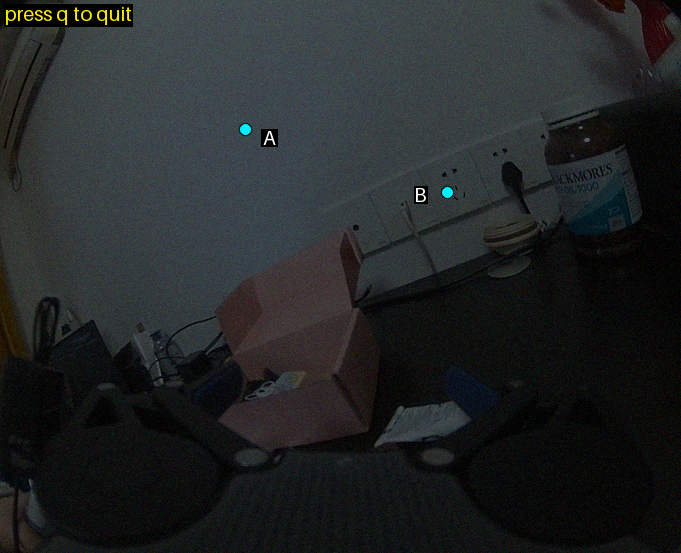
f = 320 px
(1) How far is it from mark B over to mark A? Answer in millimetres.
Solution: 367 mm
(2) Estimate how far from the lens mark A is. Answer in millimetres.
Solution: 501 mm
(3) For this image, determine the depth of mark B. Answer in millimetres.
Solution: 436 mm
